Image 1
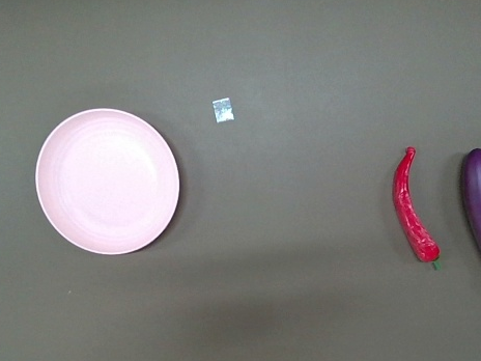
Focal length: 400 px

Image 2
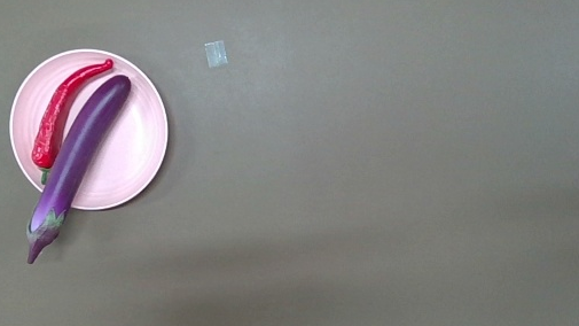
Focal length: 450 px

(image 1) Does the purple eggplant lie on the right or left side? Right.
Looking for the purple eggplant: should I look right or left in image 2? Left.
